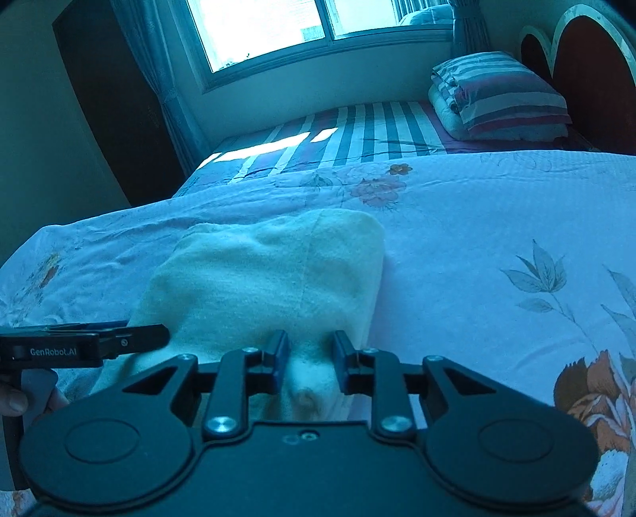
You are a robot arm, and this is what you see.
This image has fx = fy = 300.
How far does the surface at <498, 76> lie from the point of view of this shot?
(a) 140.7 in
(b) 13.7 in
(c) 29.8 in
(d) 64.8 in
(c)
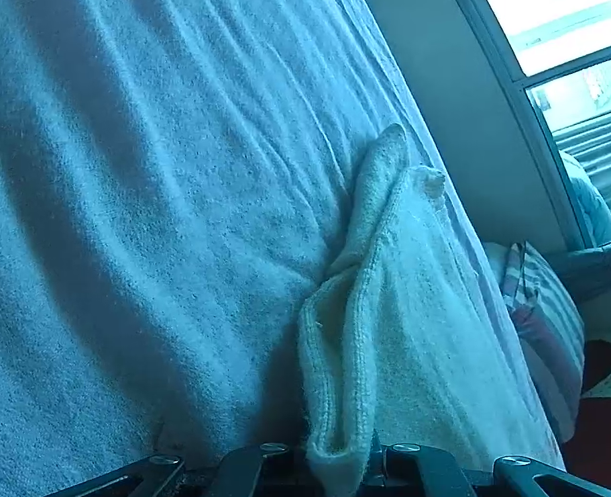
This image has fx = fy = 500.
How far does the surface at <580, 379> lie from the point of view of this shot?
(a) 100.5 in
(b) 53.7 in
(b)
